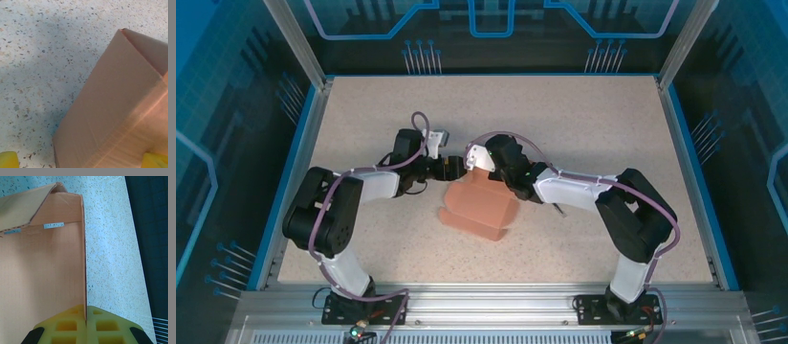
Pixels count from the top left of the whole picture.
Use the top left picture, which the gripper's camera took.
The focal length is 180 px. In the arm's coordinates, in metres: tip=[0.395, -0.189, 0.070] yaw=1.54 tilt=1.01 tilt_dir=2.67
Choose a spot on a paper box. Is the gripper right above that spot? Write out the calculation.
Paper box: at (114, 124)
Spot straight below the gripper: (38, 164)
Error right in the image ≈ 0.003 m
Error up in the image ≈ 0.016 m
Image right, in the arm's axes = (cos(yaw), sin(yaw)) = (cos(1.54), sin(1.54)) = (0.031, 1.000)
Image up, in the arm's axes = (-sin(yaw), cos(yaw)) = (-1.000, 0.031)
Move = error right × image right + error up × image up = 0.003 × (0.031, 1.000) + 0.016 × (-1.000, 0.031) = (-0.016, 0.003) m
Goal = tip + move = (0.395, -0.189) + (-0.016, 0.003) = (0.379, -0.186) m
Length of the move = √((-0.016)² + 0.003²) = 0.016 m
Lined up (within 0.02 m)? 0.016 < 0.02, so yes
